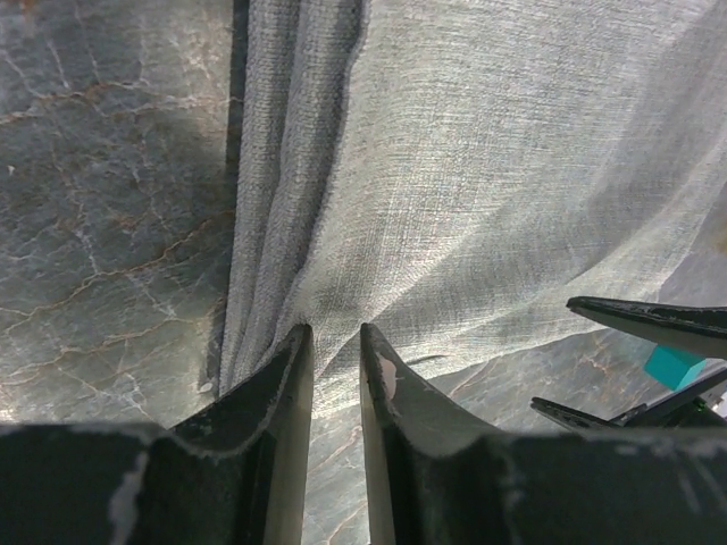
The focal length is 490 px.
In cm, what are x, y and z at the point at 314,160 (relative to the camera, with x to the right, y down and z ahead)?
(-1.3, -2.8, 12.4)

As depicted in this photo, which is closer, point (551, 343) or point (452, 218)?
point (452, 218)

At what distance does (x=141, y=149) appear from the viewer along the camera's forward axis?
0.102 meters

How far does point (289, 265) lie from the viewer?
137 millimetres

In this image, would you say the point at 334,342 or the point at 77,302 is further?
the point at 334,342

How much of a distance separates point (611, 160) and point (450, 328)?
3.68 inches

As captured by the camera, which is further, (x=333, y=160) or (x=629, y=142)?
(x=629, y=142)

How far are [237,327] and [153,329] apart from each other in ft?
0.077

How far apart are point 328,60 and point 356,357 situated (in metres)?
0.099

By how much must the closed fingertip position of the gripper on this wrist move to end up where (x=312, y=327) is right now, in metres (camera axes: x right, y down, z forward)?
(-0.007, -0.002, 0.006)

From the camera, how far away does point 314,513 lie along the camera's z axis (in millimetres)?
225

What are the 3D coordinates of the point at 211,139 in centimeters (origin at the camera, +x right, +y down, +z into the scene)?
(-3.4, -3.0, 10.9)

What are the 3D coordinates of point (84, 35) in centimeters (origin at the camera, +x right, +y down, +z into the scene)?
(-5.1, -4.3, 8.6)

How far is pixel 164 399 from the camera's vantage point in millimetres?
141

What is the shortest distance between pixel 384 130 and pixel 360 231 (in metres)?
0.029

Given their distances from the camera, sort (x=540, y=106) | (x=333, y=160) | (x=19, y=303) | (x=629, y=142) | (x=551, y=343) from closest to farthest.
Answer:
1. (x=19, y=303)
2. (x=333, y=160)
3. (x=540, y=106)
4. (x=629, y=142)
5. (x=551, y=343)

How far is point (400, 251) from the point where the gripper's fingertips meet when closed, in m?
0.033

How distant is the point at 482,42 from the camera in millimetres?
131

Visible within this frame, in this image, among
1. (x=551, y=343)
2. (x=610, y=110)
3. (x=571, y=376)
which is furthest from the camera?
(x=571, y=376)

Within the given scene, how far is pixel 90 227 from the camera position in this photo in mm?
104

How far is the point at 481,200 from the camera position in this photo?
0.533 feet

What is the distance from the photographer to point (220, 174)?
0.376ft

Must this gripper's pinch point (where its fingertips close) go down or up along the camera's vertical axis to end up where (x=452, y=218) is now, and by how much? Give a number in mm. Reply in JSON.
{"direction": "up", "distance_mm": 36}

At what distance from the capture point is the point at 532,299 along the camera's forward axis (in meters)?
0.211

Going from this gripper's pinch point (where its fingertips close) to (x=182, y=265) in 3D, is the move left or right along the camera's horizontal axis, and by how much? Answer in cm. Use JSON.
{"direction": "left", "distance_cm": 3.7}

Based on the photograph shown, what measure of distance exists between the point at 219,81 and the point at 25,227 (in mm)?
50

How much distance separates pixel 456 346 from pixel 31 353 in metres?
0.150
